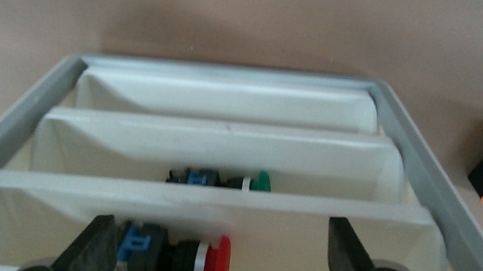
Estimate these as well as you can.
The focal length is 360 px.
Operator: Hey, is the hand aimed at the drawer at (224, 93) to within about 3 centimeters? Answer yes or no.
Robot: no
Operator: How far is the drawer at (224, 93) beyond where the jaws currently end, along the gripper axis? Use centimetres.
Robot: 16.0 centimeters
